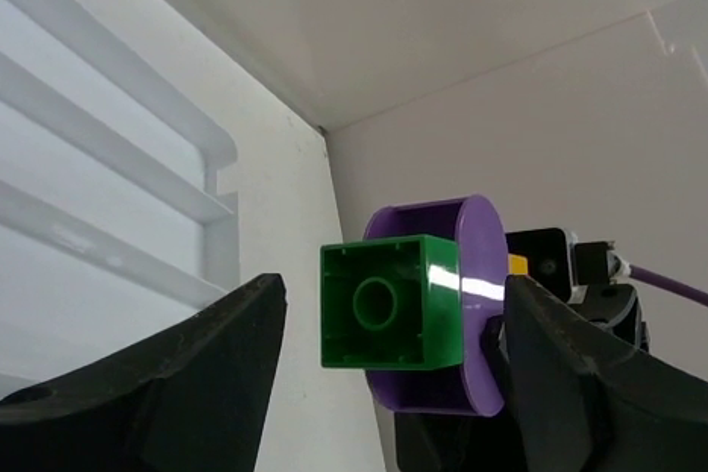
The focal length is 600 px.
my fingertips and the green brick at (391, 301): how far apart (millimeters)?
5mm.

